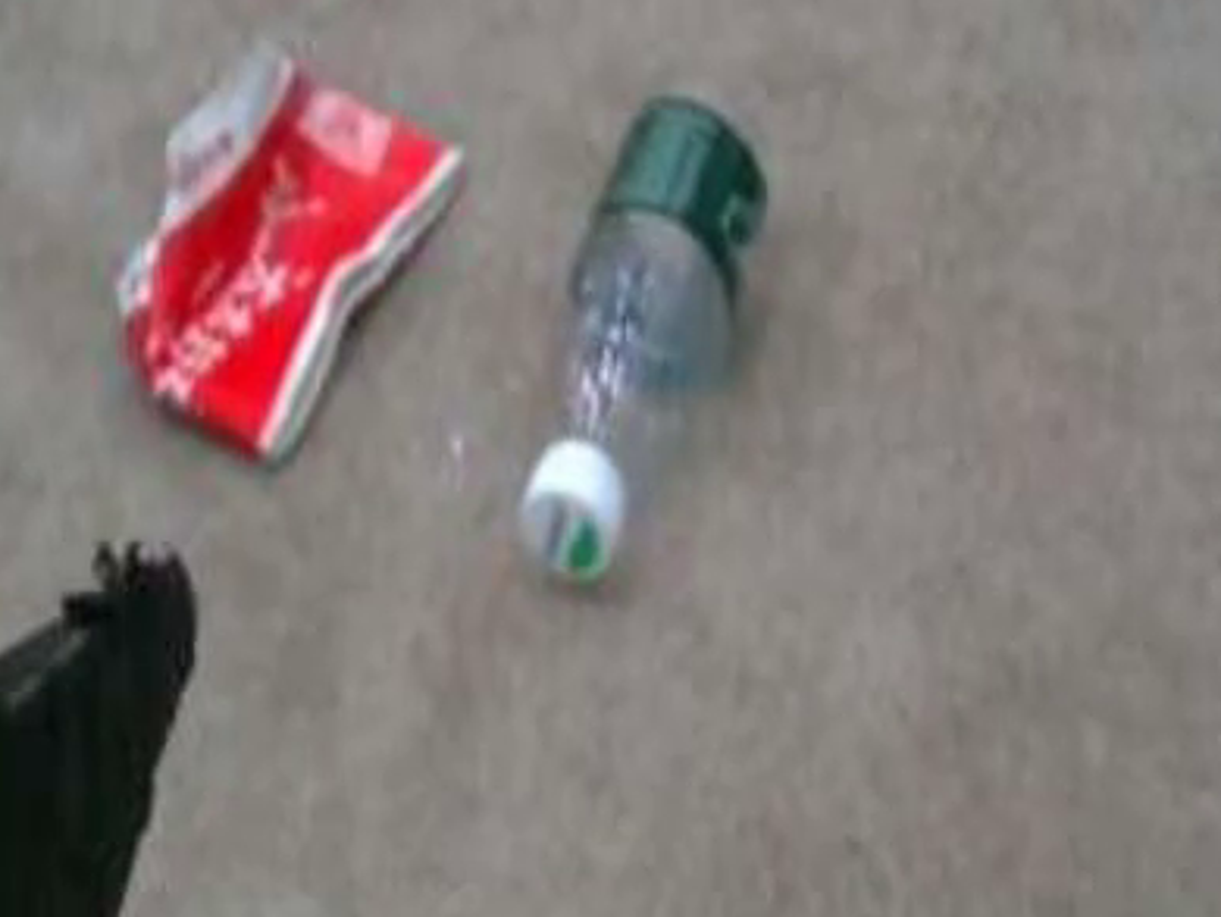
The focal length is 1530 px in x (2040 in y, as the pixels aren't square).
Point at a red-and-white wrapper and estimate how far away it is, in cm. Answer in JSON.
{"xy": [302, 189], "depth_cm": 62.5}
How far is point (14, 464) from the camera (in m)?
0.568
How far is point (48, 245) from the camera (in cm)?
65.3
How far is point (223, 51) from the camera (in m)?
0.745
